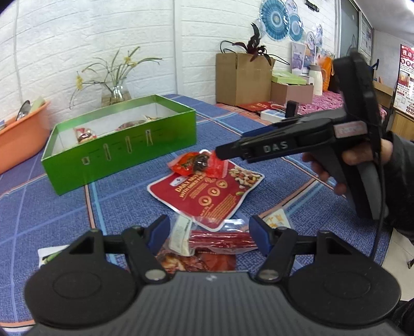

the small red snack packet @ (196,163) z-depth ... 27.8cm
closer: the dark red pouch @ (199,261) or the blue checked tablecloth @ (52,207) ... The dark red pouch
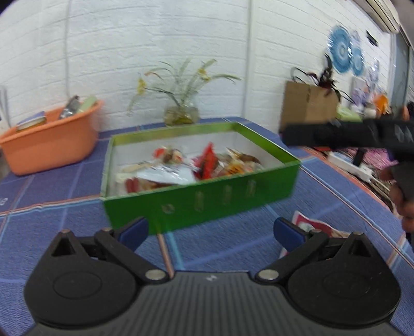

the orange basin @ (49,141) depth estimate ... 30.2cm
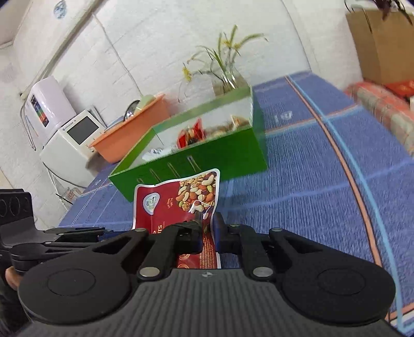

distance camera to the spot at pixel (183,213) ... 16.2cm
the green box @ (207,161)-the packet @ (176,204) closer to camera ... The packet
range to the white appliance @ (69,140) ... 69.6cm
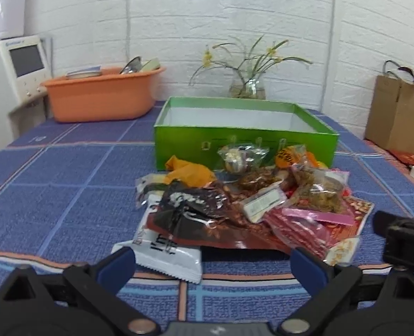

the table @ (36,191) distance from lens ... 32.2cm
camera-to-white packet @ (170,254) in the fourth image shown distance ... 21.1cm
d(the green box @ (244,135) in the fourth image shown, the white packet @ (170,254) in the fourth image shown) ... 21.0cm
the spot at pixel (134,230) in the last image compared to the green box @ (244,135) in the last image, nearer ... The spot at pixel (134,230) in the last image
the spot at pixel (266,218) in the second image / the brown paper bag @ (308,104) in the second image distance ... 61.9cm
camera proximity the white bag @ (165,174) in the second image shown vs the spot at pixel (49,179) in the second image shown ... The white bag @ (165,174) in the second image shown
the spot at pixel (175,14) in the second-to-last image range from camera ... 52.2cm
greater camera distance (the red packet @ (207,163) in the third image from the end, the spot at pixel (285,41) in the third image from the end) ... The spot at pixel (285,41) in the third image from the end
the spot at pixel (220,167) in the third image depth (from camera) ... 26.1cm
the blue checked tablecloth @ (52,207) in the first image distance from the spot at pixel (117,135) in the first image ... 15.9cm
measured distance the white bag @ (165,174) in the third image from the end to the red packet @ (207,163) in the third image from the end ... 7.2cm
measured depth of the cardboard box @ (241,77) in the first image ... 77.3cm
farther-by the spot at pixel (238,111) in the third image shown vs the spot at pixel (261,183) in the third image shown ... 17.5cm
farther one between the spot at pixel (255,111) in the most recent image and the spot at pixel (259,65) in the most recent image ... The spot at pixel (259,65) in the most recent image
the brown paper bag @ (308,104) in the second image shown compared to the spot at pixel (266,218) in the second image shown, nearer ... The spot at pixel (266,218) in the second image shown
